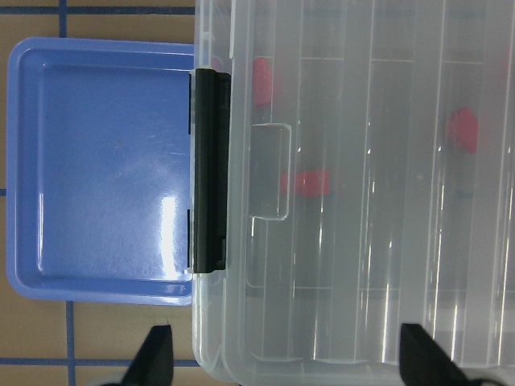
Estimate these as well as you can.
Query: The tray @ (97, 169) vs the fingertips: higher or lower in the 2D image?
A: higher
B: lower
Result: A
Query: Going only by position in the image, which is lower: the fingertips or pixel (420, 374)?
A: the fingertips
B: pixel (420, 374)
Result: B
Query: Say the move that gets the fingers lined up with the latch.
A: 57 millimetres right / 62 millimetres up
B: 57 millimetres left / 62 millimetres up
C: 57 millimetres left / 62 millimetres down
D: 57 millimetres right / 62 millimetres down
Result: B
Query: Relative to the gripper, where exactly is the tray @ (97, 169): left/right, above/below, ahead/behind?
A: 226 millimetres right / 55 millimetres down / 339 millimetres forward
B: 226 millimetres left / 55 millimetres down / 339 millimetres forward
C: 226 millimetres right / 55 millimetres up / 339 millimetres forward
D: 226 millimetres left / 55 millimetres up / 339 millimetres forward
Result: D
